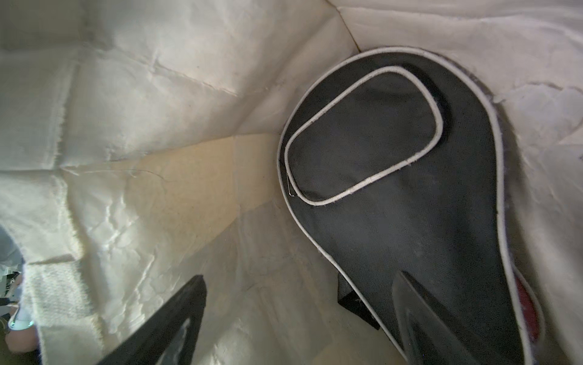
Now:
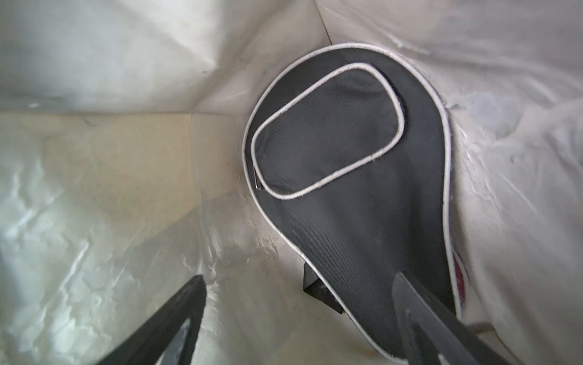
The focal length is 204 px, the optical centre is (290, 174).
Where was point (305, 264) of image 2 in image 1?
[339, 274]
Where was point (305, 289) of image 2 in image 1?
[340, 301]
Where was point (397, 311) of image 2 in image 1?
on the gripper
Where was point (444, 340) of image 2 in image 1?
on the gripper
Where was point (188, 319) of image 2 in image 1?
on the gripper
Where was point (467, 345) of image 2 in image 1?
on the gripper
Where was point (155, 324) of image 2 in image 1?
on the gripper
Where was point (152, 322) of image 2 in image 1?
on the gripper
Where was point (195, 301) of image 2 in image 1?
on the gripper
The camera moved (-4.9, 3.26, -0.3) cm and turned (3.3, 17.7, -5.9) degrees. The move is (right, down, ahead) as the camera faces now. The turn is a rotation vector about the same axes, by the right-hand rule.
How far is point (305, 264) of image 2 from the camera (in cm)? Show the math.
Same point in image 1: (339, 274)
Lens distortion: small, but non-square pixels can throw off triangulation
Estimated depth ≈ 25.3 cm
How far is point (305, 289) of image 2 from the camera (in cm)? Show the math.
Same point in image 1: (340, 301)
Lens distortion: small, but non-square pixels can throw off triangulation
Estimated depth ≈ 25.0 cm
